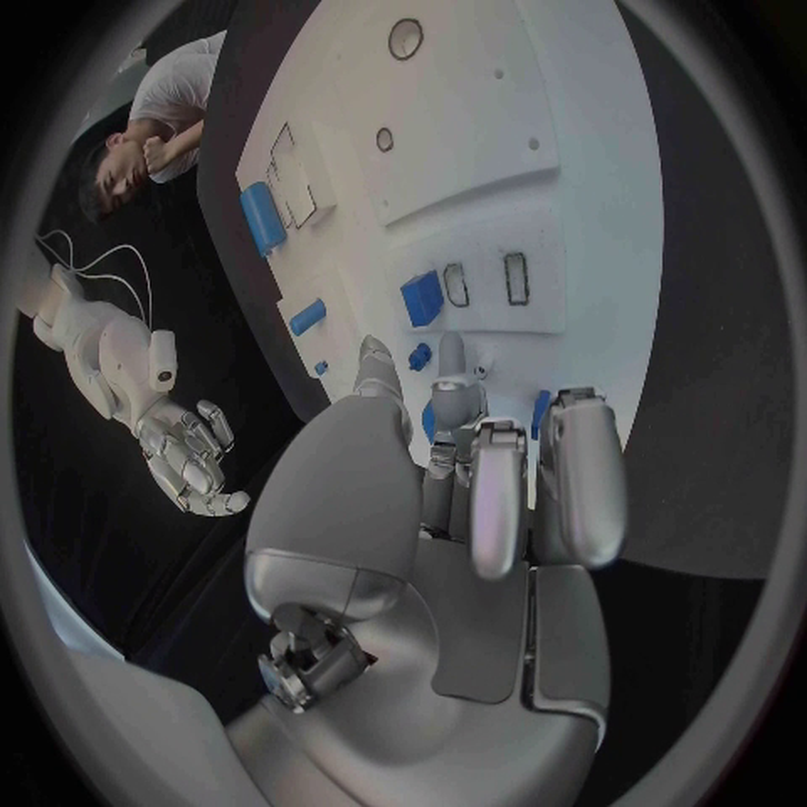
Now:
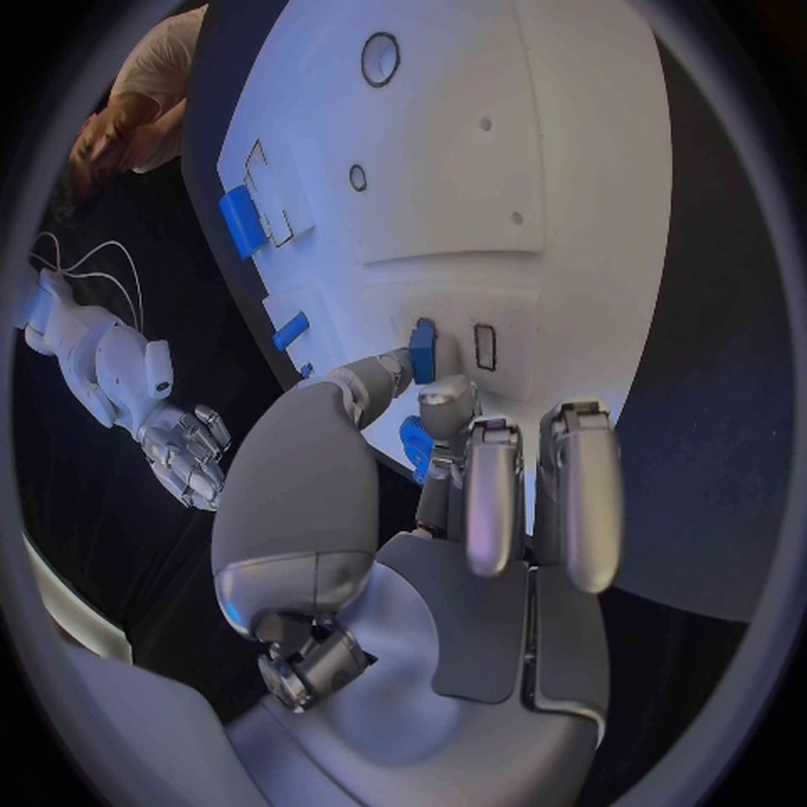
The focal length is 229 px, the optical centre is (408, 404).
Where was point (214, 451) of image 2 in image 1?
[215, 449]
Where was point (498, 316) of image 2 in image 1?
[527, 240]
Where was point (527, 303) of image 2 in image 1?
[552, 221]
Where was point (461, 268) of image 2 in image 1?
[485, 205]
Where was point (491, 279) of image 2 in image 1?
[515, 209]
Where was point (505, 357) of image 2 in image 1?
[537, 285]
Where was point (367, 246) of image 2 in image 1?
[392, 203]
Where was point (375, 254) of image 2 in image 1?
[400, 209]
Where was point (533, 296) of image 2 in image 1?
[557, 215]
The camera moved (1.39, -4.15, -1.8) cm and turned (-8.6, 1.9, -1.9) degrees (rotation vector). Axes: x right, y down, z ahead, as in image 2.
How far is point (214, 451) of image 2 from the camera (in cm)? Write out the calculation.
In image 1: (215, 449)
Lens distortion: too large to triangulate
Depth by eye ~ 21.3 cm
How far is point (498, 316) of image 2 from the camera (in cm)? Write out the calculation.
In image 1: (527, 240)
Lens distortion: too large to triangulate
Depth by eye ~ 10.1 cm
